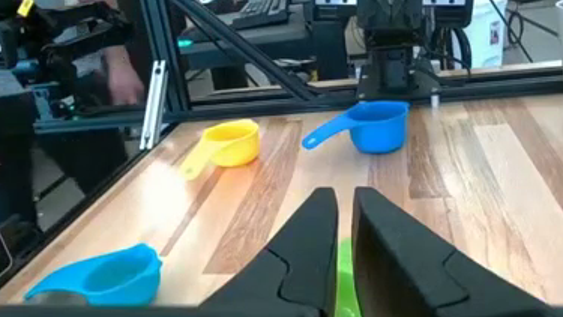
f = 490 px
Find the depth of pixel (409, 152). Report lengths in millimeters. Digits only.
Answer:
583
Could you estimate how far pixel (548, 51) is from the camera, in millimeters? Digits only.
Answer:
3264
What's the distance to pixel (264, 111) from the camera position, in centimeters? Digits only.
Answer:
79.7
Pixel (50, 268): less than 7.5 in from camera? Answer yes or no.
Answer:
no
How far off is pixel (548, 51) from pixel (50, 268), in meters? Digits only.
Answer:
3.583
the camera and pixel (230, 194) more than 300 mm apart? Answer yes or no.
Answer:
yes
